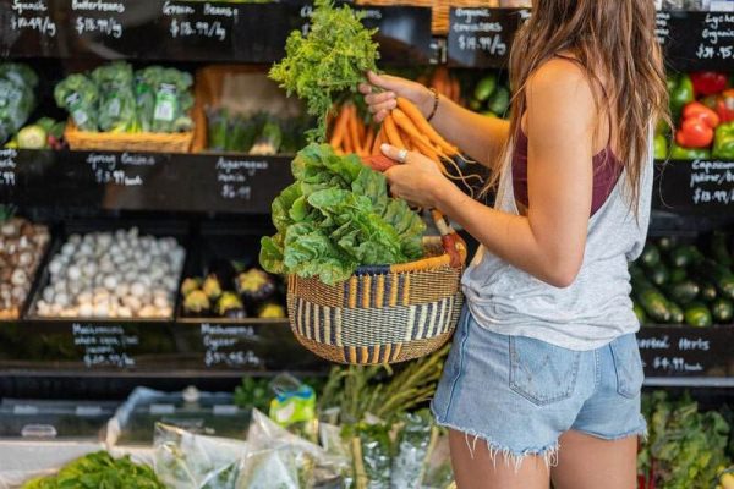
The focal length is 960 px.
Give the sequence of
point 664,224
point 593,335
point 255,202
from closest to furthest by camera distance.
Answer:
point 593,335 → point 255,202 → point 664,224

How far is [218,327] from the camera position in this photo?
282 centimetres

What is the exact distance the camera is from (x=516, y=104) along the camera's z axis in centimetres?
176

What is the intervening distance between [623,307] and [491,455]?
39 centimetres

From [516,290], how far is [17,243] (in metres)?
1.90

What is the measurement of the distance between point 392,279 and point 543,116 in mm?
438

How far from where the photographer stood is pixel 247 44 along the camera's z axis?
2.63 m

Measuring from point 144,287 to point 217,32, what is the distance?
869 mm

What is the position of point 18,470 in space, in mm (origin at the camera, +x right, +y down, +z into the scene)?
(-1045, 678, 2869)

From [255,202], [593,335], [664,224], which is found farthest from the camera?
[664,224]

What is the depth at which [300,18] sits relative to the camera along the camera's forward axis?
2.63 m

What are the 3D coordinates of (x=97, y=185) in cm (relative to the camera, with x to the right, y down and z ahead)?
(-77, -17, 273)

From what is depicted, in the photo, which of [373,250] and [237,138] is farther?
[237,138]

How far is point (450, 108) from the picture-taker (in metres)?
2.23

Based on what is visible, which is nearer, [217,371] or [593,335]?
[593,335]

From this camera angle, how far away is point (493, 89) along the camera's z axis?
2912mm

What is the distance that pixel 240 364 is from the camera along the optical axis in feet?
9.33

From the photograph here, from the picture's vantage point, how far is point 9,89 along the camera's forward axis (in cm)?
287

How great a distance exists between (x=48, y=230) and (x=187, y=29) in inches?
38.3

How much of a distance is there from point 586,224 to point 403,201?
0.46m

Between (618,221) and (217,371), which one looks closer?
(618,221)

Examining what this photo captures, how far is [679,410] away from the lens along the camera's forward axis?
3.13 metres

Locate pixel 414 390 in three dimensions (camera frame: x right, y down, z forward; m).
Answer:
(0.15, 0.45, 2.96)
